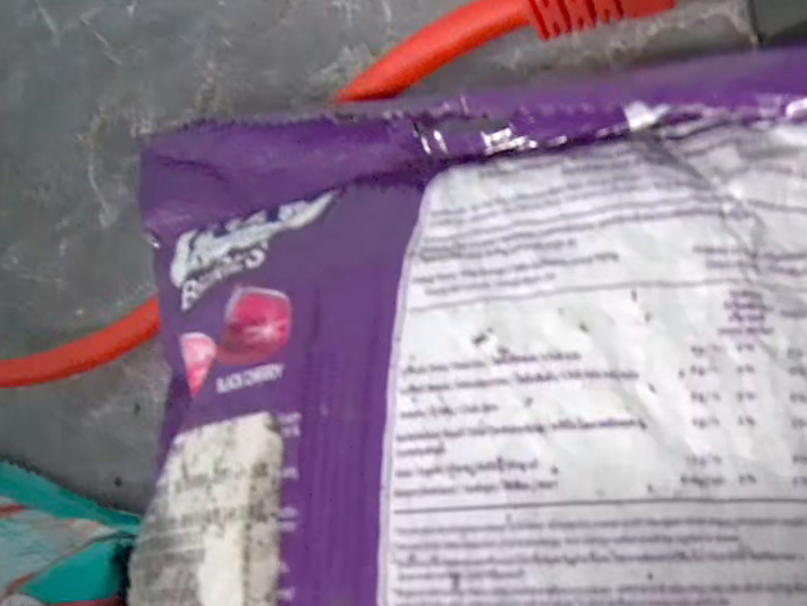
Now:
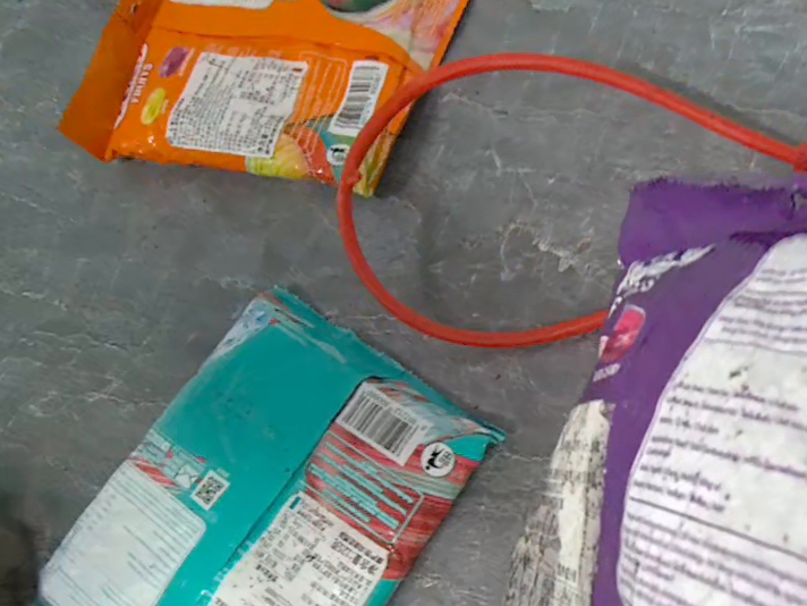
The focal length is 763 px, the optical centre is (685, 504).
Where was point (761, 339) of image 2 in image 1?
moved
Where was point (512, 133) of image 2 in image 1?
out of view
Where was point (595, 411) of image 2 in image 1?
moved
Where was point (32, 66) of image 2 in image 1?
out of view
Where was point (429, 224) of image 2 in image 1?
out of view
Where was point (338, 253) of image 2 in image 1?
out of view
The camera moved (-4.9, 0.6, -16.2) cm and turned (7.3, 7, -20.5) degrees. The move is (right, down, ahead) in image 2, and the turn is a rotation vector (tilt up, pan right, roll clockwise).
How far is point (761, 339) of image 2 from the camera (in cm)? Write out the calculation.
In image 1: it moved, so can't triangulate
Estimated depth ≈ 10.8 cm
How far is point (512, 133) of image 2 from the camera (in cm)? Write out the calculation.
In image 1: out of view, so can't triangulate
Estimated depth ≈ 35.0 cm
